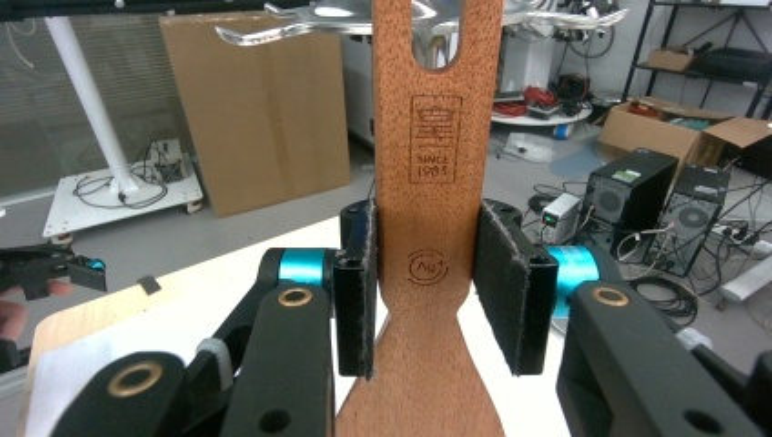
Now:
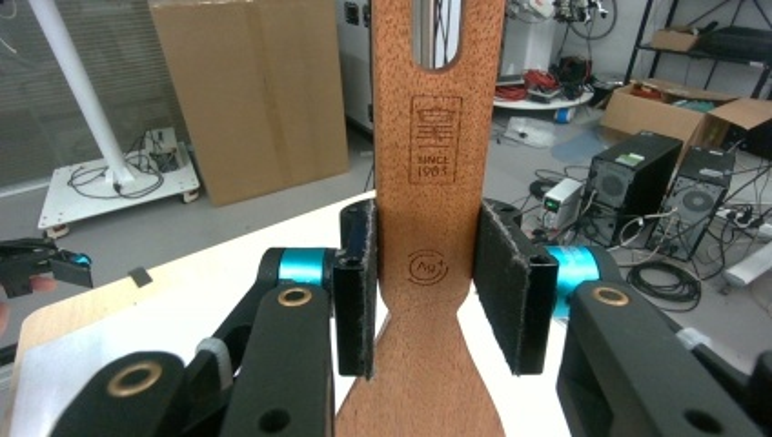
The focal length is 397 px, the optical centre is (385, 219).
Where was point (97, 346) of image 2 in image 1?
[107, 351]
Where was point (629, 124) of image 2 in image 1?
[626, 141]
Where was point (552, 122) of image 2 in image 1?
[551, 138]
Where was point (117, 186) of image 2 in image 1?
[122, 196]
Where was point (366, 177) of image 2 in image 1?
[368, 191]
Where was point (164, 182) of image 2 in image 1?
[168, 193]
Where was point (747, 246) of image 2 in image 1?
[742, 262]
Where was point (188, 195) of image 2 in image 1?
[191, 206]
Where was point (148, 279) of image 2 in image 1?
[157, 287]
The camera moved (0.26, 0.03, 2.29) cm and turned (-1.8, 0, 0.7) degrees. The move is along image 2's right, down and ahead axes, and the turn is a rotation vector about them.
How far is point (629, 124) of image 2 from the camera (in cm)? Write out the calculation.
In image 1: (626, 141)
Lens distortion: small
Without the rotation = (626, 141) rotated by (1.8, 0, -0.7) degrees = (627, 125)
Shift in x = 627 - 629 = -2 px, too small to triangulate
Depth by eye ~ 231.6 cm
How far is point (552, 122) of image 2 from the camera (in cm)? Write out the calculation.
In image 1: (551, 138)
Lens distortion: small
Without the rotation = (551, 138) rotated by (1.8, 0, -0.7) degrees = (551, 123)
Shift in x = 551 - 552 = -1 px, too small to triangulate
Depth by eye ~ 275.6 cm
